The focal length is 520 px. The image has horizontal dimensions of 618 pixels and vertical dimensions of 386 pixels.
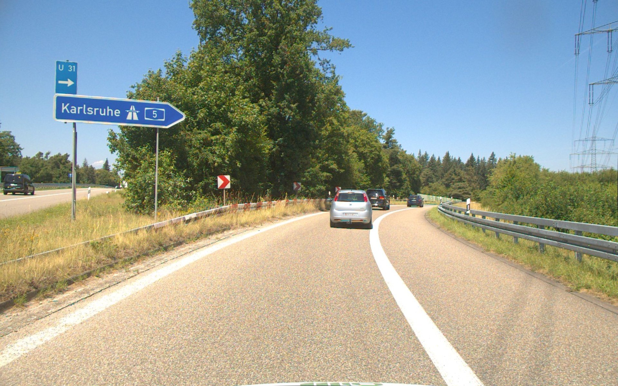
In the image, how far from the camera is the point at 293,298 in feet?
23.2

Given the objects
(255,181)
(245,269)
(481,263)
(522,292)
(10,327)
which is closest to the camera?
(10,327)

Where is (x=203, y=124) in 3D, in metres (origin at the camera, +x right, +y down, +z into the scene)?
(-5.32, -3.00, 25.11)

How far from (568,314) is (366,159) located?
237 feet

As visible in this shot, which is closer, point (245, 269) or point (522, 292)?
point (522, 292)

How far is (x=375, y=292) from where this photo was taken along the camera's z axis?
25.0 ft

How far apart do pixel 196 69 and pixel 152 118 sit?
971 cm

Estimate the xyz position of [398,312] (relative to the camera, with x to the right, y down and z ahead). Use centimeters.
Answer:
(104, 144, 644)

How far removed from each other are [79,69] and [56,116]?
159cm

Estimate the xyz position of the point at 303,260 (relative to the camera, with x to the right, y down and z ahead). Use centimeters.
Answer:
(-22, 135, 1046)

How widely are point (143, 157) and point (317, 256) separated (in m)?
12.2

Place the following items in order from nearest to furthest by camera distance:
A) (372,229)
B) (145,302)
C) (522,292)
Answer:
1. (145,302)
2. (522,292)
3. (372,229)

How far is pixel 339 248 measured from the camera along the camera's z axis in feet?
41.5

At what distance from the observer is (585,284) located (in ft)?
27.6

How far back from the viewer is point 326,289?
7.68 meters

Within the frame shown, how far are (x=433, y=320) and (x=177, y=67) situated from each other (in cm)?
2362

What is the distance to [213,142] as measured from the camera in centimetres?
2516

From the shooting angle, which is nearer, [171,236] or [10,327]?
[10,327]

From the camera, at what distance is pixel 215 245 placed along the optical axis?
12451mm

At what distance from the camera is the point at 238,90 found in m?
33.2

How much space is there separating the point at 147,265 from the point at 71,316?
11.4ft

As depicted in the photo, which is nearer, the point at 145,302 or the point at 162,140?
the point at 145,302

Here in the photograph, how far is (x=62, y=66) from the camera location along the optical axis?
16.5 meters
